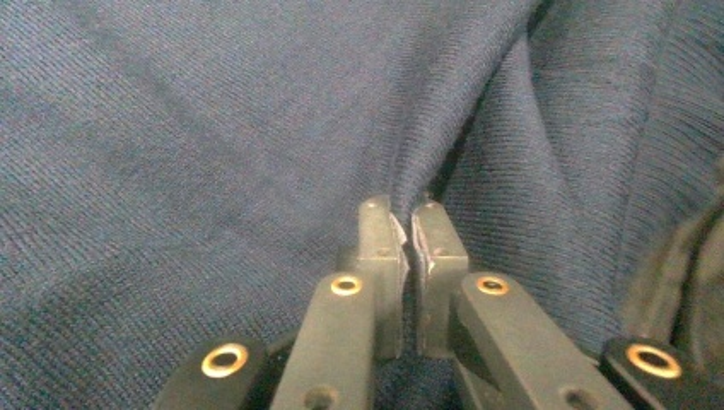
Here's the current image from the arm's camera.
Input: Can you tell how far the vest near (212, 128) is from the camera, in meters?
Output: approximately 0.151 m
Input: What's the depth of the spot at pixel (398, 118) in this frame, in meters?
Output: approximately 0.159 m
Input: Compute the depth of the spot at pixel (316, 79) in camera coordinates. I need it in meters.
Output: approximately 0.171 m
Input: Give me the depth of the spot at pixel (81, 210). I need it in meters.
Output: approximately 0.110 m
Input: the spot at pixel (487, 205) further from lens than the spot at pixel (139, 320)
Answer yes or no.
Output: yes
